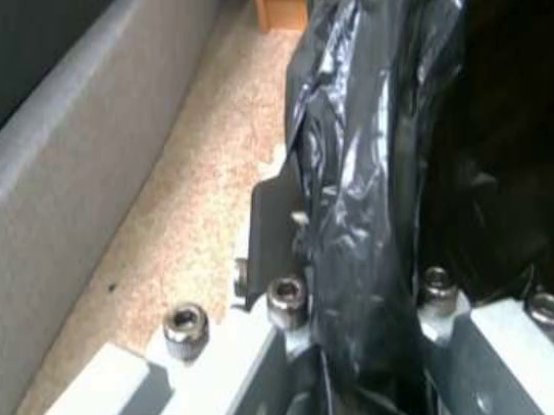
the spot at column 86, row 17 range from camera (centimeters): 53.0
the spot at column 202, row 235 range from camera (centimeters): 60.5
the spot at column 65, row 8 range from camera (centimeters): 49.9
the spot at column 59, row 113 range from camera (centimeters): 49.3
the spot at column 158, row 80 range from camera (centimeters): 66.4
